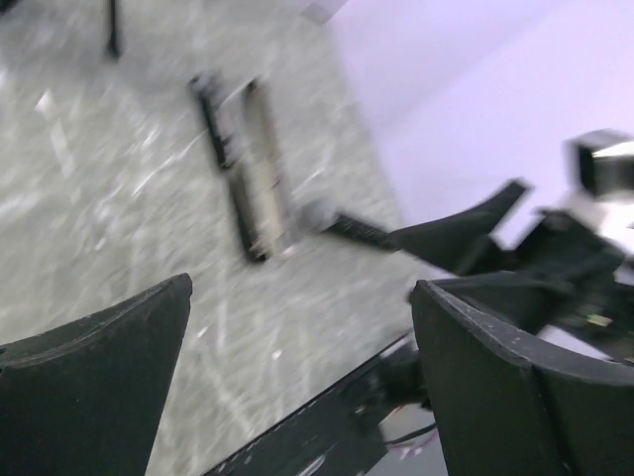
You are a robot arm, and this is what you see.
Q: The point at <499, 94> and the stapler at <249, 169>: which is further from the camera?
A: The point at <499, 94>.
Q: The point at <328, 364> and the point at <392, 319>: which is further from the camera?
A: The point at <392, 319>.
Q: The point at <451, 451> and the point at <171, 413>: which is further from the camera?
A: The point at <171, 413>.
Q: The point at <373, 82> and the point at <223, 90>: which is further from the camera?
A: The point at <373, 82>.
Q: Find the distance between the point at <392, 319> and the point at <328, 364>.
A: 18.5cm.
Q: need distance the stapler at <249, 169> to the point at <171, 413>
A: 33.7cm.
